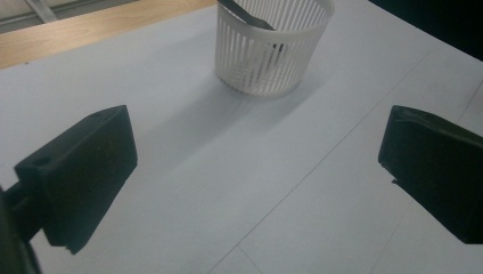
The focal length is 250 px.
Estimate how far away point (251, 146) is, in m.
0.263
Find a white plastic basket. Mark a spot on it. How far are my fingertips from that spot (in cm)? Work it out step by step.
Where the fingertips would meet: pixel (252, 126), depth ≈ 10.8 cm
White plastic basket: pixel (262, 55), depth ≈ 24.7 cm
Ahead = object depth - fingertip depth = 24.7 - 10.8 = 13.9 cm
Right of the fingertips ≈ 1.6 cm
Down from the fingertips ≈ -7.7 cm
Distance = √(ahead² + right² + down²) = √(13.9² + 1.6² + (-7.7)²) = 16.0 cm
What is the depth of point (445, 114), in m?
0.347
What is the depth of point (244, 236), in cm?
20.8
